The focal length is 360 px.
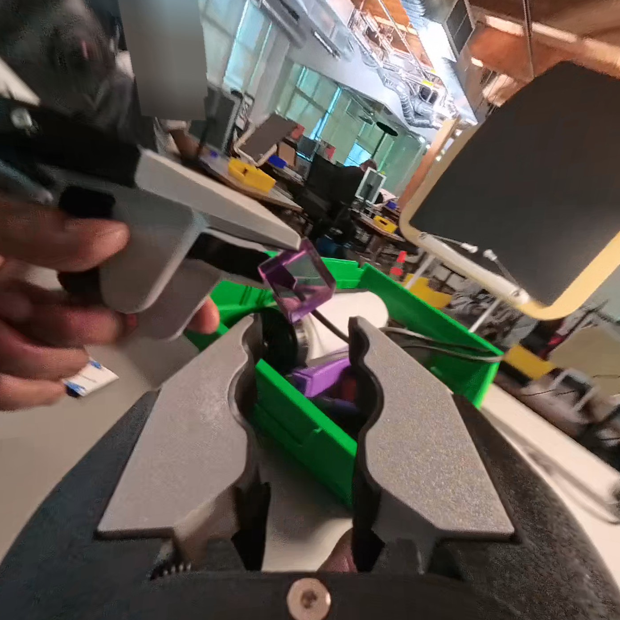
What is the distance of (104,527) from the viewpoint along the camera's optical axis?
5.8 centimetres

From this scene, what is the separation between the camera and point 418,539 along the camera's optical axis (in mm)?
60

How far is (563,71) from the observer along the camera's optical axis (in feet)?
2.314

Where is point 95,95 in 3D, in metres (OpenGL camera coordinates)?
(-0.117, 0.114, -0.212)

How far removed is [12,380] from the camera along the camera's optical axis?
145 millimetres

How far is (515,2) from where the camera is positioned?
400.2 centimetres

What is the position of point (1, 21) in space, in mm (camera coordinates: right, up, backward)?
(-134, 122, -173)

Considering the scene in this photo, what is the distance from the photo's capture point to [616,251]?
0.539m

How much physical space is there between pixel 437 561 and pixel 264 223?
0.124 metres

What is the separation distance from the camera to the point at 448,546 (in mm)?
58

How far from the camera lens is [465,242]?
64.3 cm

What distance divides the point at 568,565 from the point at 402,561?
2.8 centimetres

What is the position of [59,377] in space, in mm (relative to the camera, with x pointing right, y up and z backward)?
(-113, -32, -159)

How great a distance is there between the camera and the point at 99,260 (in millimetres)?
136

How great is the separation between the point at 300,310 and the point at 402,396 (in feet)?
0.226
